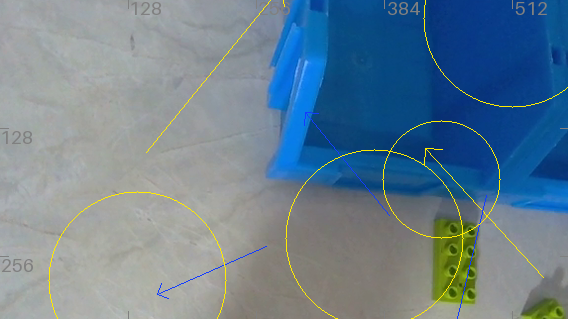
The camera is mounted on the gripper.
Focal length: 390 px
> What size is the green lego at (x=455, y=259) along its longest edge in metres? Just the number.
0.062
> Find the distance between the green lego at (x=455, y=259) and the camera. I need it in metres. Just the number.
0.296
